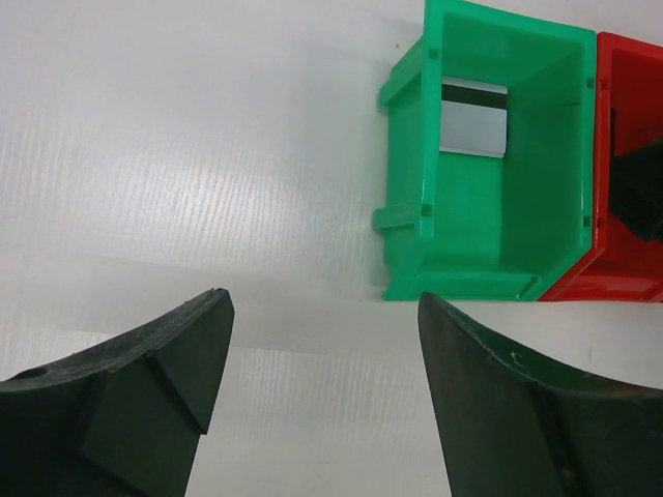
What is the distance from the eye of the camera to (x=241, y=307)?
0.278 metres

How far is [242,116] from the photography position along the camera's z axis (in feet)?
0.919

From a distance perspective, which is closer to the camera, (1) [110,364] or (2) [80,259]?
(1) [110,364]

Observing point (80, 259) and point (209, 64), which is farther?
point (209, 64)

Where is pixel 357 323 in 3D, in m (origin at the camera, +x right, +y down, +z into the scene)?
(0.016, 0.052, 0.298)

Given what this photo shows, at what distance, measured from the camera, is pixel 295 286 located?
0.287 metres

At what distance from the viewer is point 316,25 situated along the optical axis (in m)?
0.294

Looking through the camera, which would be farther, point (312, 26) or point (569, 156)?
point (312, 26)

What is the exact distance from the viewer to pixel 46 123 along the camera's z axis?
0.824 ft

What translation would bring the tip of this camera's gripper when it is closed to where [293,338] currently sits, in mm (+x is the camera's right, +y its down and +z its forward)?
(-25, 44, 137)

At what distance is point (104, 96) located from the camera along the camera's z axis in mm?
259

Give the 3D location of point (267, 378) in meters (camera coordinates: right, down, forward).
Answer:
(-0.047, 0.088, 0.281)

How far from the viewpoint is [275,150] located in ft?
0.934

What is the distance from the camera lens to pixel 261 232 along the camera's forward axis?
0.924 feet

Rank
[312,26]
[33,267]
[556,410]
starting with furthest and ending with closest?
[312,26]
[33,267]
[556,410]

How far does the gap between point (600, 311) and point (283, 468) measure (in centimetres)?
29.6

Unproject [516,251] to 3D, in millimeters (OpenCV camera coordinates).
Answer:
(141, -1, 315)

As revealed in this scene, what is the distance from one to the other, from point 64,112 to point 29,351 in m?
0.151

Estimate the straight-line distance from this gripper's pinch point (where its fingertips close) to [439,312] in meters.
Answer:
0.048

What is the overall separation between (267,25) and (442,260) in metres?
0.213

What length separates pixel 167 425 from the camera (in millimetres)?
94

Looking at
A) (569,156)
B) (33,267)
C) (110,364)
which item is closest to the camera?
(110,364)

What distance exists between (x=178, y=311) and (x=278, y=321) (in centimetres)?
17.1

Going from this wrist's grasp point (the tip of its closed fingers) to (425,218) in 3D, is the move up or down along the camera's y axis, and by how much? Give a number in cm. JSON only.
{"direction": "up", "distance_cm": 3.5}

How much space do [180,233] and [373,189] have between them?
0.457ft

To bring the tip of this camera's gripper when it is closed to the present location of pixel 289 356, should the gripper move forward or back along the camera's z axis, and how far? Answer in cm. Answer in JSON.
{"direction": "forward", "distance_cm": 13.6}

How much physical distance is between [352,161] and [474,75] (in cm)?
11.1
